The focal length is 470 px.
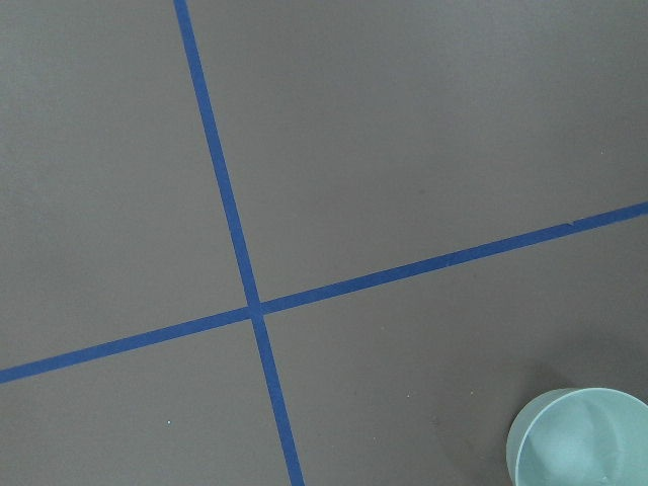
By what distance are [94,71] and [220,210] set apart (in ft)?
0.51

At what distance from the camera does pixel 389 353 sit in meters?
0.38

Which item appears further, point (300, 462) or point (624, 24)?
point (624, 24)

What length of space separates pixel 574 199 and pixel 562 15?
16.0 centimetres

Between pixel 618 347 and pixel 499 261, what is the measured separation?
0.399 ft

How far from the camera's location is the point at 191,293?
0.38m

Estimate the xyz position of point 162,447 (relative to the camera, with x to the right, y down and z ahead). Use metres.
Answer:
(-0.128, 0.161, 0.373)

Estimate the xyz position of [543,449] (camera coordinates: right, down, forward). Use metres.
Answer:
(0.177, 0.165, 0.379)

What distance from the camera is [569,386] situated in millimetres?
386

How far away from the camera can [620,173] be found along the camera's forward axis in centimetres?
39.7

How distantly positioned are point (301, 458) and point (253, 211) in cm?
20.3

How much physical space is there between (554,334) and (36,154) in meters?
0.45

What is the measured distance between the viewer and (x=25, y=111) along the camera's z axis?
38.4 cm

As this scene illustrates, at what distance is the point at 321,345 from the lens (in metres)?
0.38

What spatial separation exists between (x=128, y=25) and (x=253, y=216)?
19.1 centimetres

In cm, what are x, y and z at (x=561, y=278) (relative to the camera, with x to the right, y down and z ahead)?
(19.7, 2.8, 39.0)

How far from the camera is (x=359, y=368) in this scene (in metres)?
0.38

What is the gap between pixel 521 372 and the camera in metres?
0.39

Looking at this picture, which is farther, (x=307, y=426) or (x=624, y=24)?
(x=624, y=24)

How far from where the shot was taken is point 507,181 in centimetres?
39.4
